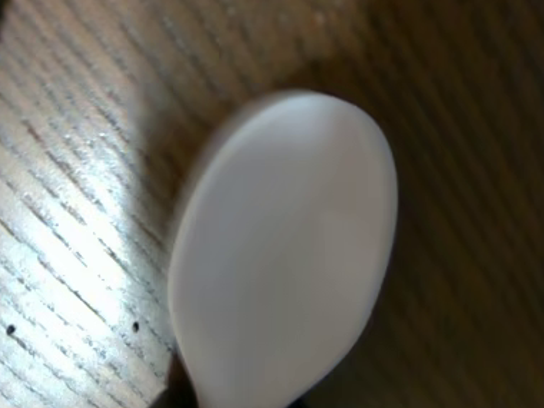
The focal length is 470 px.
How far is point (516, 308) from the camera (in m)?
0.085
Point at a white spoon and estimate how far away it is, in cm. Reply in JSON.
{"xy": [284, 236], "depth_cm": 7.3}
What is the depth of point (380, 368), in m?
0.091
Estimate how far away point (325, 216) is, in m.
0.072
